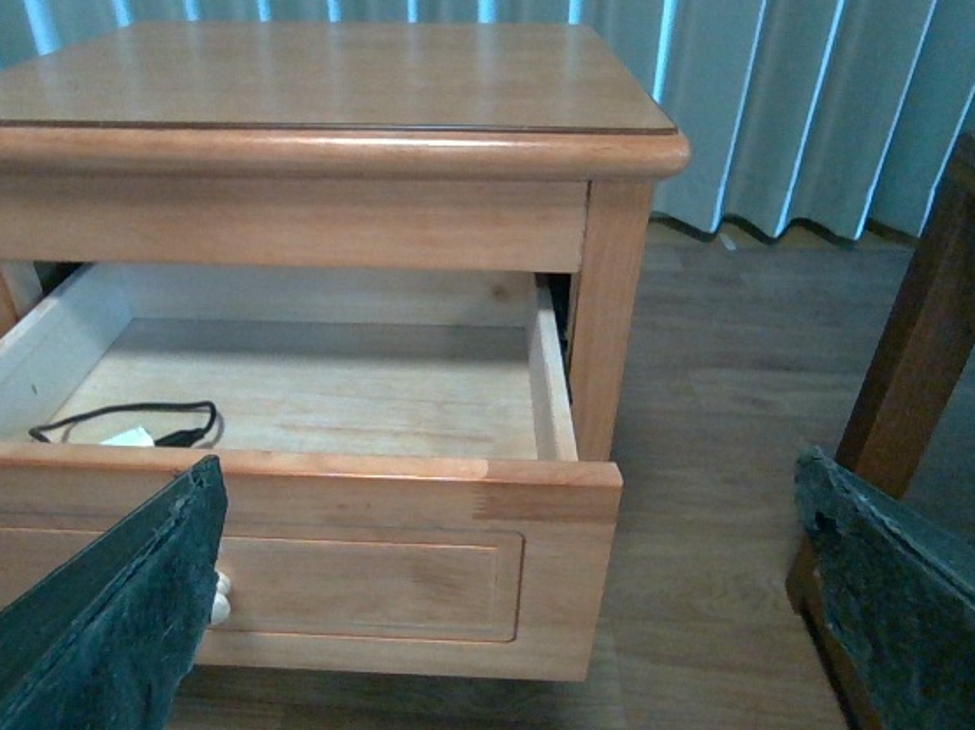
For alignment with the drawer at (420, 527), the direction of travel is left.
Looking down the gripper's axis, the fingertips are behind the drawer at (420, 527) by 14 centimetres.
